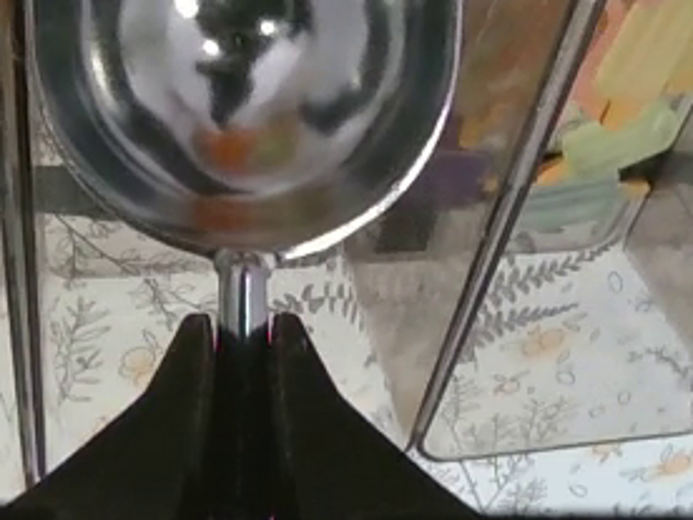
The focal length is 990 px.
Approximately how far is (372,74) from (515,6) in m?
0.096

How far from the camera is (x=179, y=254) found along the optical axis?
0.240 meters

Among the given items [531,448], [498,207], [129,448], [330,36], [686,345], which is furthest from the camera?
[531,448]

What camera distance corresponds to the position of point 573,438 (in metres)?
0.358

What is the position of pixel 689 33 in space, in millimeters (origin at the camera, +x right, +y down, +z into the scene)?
(78, -52, 229)

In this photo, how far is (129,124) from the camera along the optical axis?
0.120m

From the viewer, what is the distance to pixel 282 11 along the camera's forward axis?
0.118 metres

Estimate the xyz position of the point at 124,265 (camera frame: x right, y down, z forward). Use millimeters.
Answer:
(-55, 1, 240)

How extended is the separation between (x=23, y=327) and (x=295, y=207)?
5.27 inches

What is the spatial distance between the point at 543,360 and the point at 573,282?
0.119ft

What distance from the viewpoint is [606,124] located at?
0.802ft

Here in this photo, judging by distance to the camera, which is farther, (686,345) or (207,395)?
(686,345)

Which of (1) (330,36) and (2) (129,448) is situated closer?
(2) (129,448)

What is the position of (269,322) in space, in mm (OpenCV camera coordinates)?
(-11, 8, 134)

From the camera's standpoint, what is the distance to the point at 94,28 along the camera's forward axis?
0.116 m

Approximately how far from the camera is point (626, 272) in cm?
29.3

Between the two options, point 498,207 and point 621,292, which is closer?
point 498,207

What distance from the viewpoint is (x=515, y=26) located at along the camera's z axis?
0.694ft

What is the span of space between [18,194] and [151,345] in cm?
6.9

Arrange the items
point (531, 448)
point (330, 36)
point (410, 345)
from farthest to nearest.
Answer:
point (531, 448), point (410, 345), point (330, 36)

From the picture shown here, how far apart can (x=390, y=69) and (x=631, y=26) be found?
11.9 centimetres

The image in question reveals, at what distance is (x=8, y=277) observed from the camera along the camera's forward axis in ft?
0.723

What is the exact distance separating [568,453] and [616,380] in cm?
4.2
